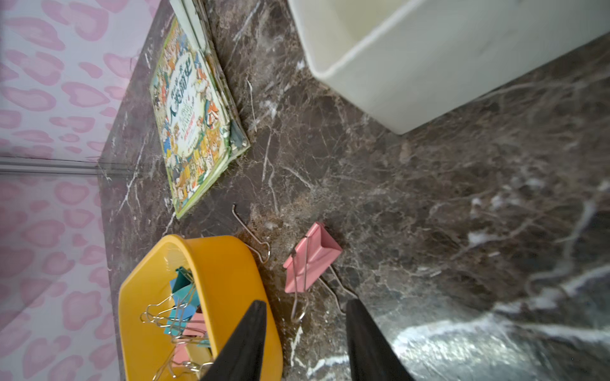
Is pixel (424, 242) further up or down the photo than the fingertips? up
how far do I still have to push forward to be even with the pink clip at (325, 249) 5.5 centimeters
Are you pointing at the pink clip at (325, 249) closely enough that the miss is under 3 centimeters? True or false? true
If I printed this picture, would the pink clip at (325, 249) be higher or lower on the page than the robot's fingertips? higher
